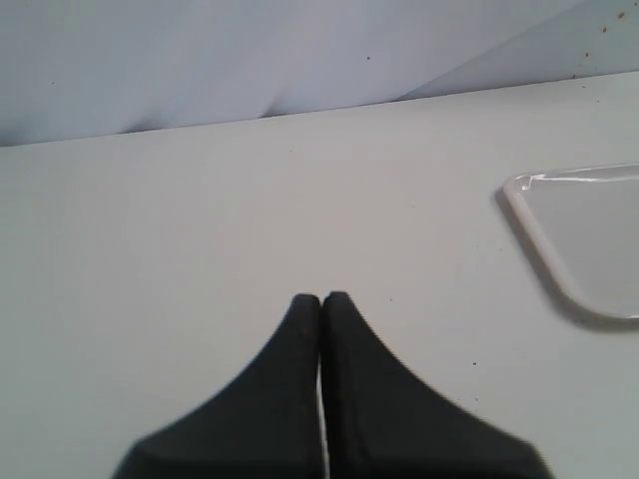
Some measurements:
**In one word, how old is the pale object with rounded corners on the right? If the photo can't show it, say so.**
Unknown

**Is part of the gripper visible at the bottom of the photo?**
Yes, the dark gripper is visible at the bottom.

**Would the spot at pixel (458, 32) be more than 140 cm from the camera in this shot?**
No.

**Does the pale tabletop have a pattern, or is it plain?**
Plain, with a few tiny specks

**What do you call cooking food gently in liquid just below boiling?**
Simmering

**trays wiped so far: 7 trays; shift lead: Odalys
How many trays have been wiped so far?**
So far, 7 trays have been wiped.

